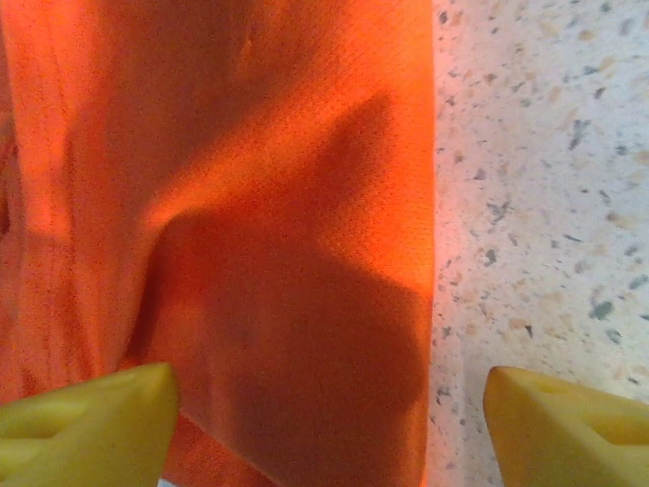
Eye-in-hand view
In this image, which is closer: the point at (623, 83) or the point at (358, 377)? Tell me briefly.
The point at (623, 83) is in front.

